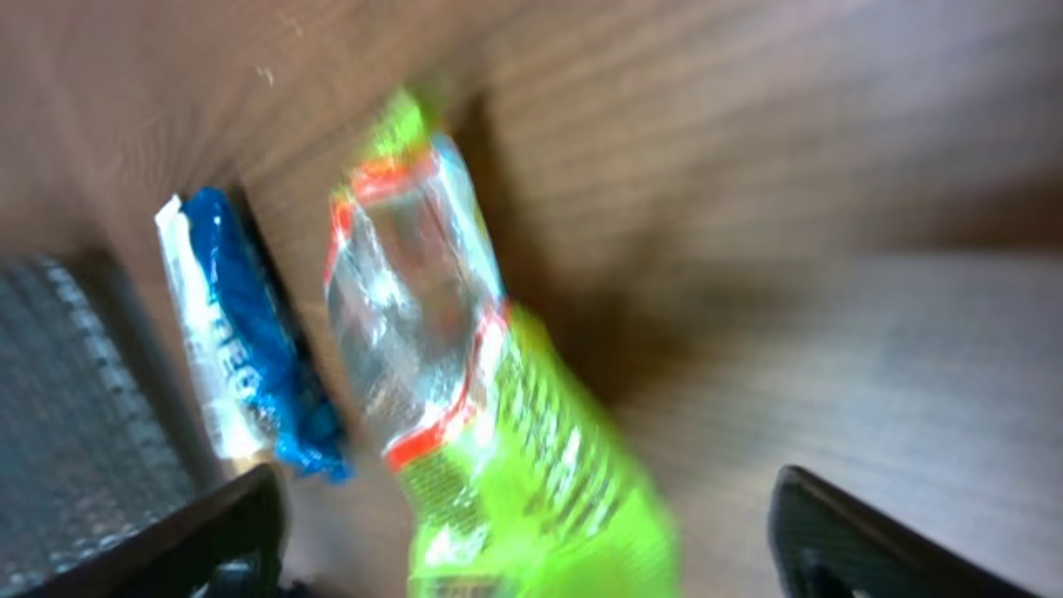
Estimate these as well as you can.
> how wide would u say the blue Oreo pack is
Roughly is fine. Write numbers in words.
Four centimetres.
> Quick question, how long is the blue Oreo pack? Roughly is fine. Write numbers in words.
Eighteen centimetres.
